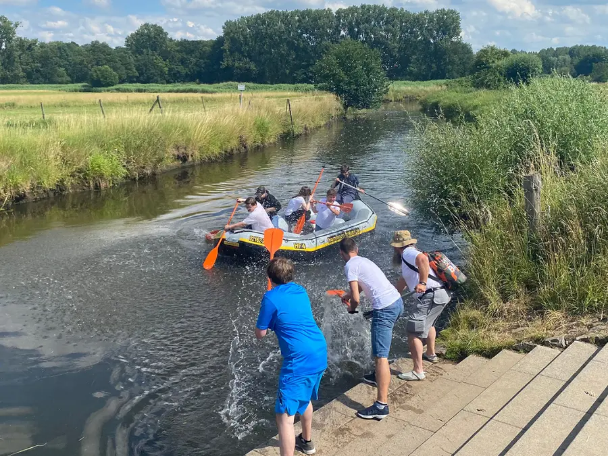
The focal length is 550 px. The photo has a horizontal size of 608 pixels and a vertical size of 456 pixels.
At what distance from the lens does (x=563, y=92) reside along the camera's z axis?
35.9 feet

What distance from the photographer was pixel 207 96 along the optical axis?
1809 inches

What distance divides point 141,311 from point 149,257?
2575 mm

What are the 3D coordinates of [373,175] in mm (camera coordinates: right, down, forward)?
(2424, -1826, 19094)

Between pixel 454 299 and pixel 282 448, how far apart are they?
494 cm

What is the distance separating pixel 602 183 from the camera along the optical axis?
6871 mm

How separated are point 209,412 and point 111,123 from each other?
1509 centimetres

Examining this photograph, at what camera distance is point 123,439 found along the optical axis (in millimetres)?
5594

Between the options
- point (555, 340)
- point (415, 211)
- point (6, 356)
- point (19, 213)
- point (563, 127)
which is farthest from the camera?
point (19, 213)

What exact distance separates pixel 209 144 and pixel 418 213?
12399mm

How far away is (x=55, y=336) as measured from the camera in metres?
7.80

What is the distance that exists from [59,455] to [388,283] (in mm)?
3629

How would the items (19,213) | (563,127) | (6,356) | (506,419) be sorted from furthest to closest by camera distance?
(19,213)
(563,127)
(6,356)
(506,419)

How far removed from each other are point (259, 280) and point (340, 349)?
3193mm

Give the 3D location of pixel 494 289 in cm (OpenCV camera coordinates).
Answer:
(242, 78, 699)

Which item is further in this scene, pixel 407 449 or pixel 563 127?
pixel 563 127

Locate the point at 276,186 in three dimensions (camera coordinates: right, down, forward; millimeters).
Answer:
(-887, -1358, 17859)

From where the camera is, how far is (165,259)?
426 inches

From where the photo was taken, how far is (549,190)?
24.9ft

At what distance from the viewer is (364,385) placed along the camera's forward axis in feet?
18.4

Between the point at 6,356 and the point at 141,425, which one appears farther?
the point at 6,356

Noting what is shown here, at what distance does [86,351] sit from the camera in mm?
7398

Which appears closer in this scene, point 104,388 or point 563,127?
point 104,388
